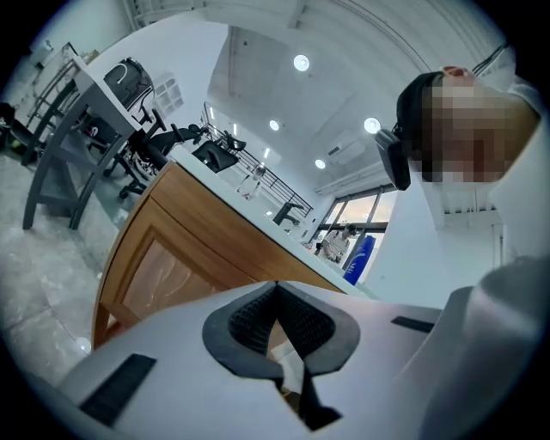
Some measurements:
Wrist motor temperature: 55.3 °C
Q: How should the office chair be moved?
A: Roll it slowly on its base.
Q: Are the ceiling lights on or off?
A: They are on.
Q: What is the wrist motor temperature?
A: The wrist motor temperature is 55.3 °C.
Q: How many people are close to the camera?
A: There is one person close to the camera.
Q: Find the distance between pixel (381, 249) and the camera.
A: Approx. 8.3 ft
